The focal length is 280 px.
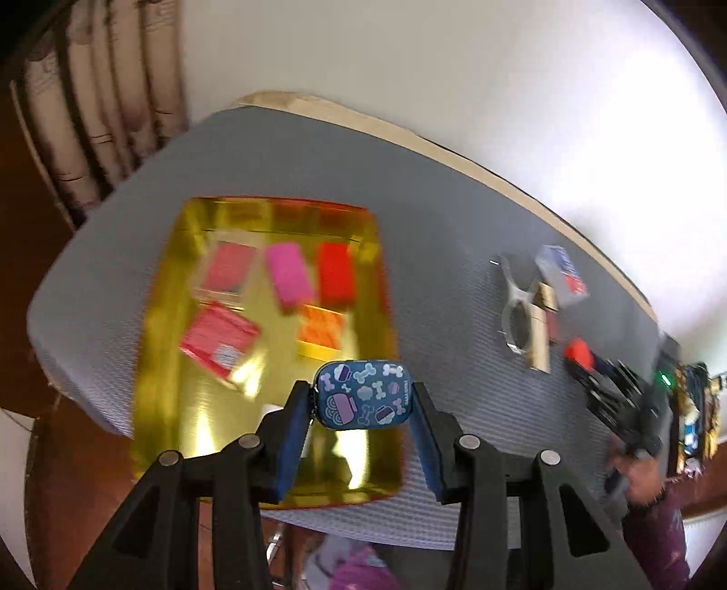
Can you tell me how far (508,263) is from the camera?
13.47 inches

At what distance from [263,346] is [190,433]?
9.9cm

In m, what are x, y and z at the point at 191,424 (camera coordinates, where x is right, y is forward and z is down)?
(-0.134, 0.181, 0.090)

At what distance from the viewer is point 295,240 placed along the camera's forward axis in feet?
0.859

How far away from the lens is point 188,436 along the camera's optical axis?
0.177 m

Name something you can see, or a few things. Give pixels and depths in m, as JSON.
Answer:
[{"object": "blue patterned pouch", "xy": [362, 394], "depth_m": 0.108}]

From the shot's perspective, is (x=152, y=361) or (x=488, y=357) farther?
(x=488, y=357)

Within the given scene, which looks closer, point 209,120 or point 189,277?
point 189,277

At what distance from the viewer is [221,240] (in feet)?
0.779

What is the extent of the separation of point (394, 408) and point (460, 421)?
162 millimetres

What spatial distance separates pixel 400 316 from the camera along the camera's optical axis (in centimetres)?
26.8

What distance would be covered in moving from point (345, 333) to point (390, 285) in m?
0.073

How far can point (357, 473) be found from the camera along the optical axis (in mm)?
191

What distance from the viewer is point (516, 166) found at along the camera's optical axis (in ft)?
1.511

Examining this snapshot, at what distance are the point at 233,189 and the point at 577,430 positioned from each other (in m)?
0.532

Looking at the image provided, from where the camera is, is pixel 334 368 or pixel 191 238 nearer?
pixel 334 368

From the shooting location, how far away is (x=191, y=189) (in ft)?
0.921

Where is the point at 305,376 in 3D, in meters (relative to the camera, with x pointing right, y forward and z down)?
(-0.044, 0.221, 0.053)
